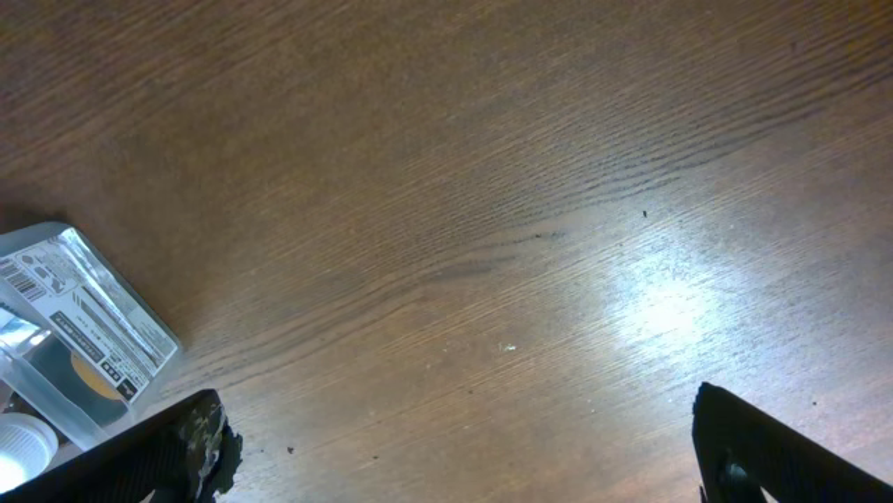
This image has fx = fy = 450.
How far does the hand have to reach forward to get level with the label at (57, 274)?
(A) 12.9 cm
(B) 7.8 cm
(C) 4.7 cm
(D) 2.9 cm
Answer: (A)
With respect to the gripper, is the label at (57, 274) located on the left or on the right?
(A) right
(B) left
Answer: (B)
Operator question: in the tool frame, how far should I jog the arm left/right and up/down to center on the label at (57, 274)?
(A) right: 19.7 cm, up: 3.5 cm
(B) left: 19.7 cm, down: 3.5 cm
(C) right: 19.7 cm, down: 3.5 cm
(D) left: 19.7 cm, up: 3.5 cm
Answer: (B)
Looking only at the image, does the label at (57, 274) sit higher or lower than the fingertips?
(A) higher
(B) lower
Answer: (A)
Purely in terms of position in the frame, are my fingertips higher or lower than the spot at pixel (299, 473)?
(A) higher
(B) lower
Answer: (A)
